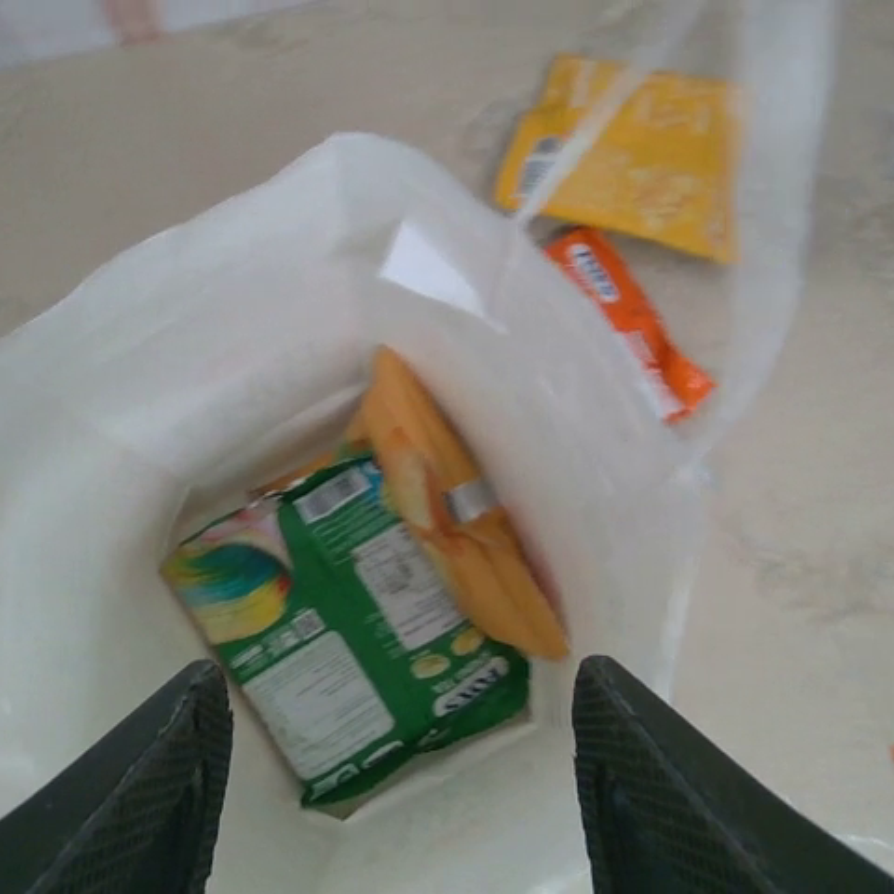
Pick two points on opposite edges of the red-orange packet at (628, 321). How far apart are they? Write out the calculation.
Physical span ≈ 13.3 cm
Endpoints: (564, 234), (694, 409)
Span in pixels = √((694 - 564)² + (409 - 234)²) = 218 px
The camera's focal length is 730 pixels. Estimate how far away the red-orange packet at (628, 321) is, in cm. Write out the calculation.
Distance = focal length × physical span / span in pixels = 730 × 13.3 / 218 = 44.5 cm
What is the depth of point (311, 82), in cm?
51.2
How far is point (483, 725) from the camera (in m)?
0.373
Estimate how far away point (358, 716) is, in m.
0.364
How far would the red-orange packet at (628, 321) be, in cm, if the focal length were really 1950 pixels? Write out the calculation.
Distance = focal length × physical span / span in pixels = 1950 × 13.3 / 218 = 119.0 cm
